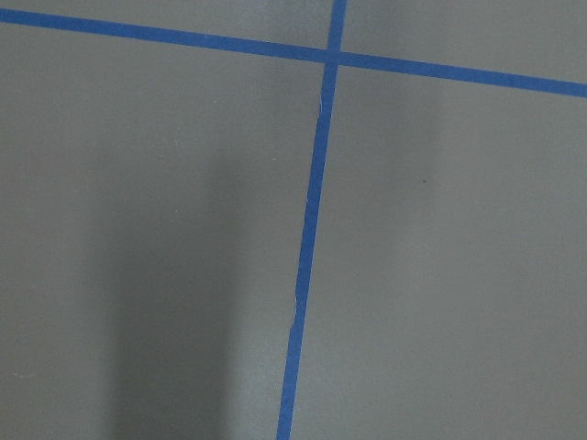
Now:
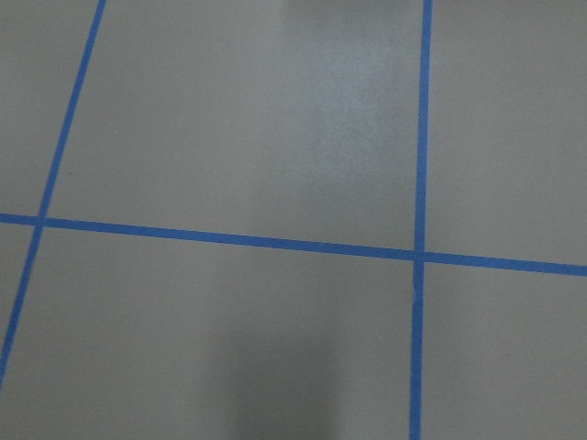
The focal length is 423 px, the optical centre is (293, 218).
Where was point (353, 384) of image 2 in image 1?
[240, 212]
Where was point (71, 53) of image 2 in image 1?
out of view
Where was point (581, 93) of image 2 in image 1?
out of view
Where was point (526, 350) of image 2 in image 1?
[447, 176]
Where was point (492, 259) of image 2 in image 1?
[422, 65]
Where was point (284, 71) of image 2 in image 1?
out of view
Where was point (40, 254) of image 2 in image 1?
out of view
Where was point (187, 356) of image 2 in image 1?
[30, 177]
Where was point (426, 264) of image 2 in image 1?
[340, 68]
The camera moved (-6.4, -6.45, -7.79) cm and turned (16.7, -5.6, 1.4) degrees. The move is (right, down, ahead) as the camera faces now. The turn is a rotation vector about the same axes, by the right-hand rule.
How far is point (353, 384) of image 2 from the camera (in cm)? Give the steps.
In image 1: (240, 212)
Lens distortion: small
Corrected for the turn = (240, 212) rotated by (-16.7, 5.6, -1.4) degrees = (282, 339)
Parallax in x = 282 - 353 = -71 px
Pixels from centre = 282 - 293 = -11 px
Depth = (focal length * move right - pixels from centre * move ahead) / parallax = (423 * (-6.4) - (-11) * (-7.79)) / (-71) = (-2707.2 - 85.69) / (-71) = -2792.89 / (-71) = 39.3 cm
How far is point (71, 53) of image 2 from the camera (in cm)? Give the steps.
In image 1: out of view, so can't triangulate
Depth ~ 51.8 cm
